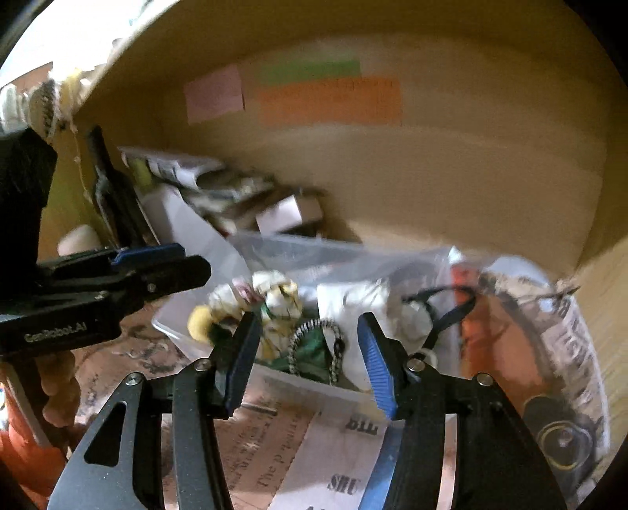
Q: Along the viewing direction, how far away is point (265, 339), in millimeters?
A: 200 mm
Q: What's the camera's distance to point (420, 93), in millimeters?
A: 213 mm
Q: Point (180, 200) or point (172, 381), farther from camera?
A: point (180, 200)
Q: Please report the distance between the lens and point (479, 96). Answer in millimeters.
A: 177 mm
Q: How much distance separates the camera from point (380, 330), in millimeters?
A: 100 mm
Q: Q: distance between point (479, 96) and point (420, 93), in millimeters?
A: 75 mm
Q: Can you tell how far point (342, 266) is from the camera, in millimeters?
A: 299 mm
